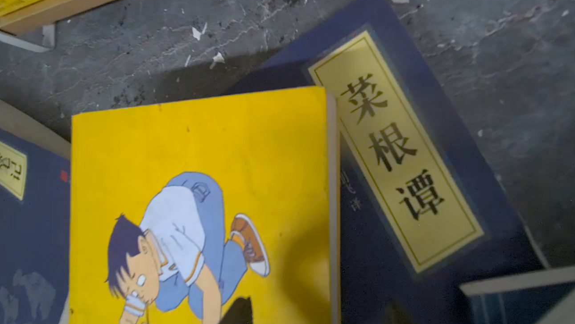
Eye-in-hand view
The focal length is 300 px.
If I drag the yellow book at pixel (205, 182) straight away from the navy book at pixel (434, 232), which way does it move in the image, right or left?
Left
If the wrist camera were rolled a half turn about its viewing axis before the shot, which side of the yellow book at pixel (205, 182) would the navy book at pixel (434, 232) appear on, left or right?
Left
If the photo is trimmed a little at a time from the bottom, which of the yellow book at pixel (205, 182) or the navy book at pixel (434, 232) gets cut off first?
The navy book
